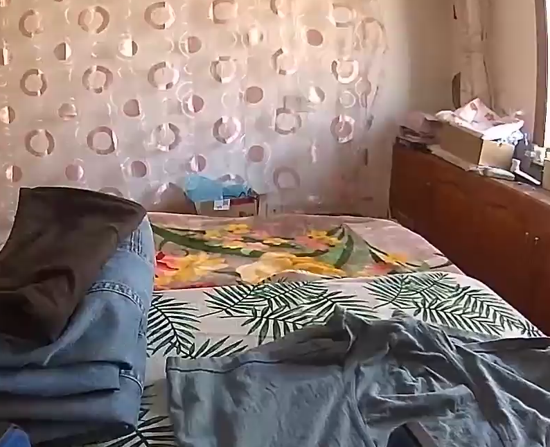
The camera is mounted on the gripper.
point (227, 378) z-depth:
0.34 m
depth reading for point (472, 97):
2.02 m
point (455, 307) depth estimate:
0.50 m
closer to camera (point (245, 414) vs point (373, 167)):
point (245, 414)
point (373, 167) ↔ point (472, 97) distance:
0.69 m
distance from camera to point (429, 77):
2.30 m
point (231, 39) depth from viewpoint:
1.98 m
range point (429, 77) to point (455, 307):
2.15 m
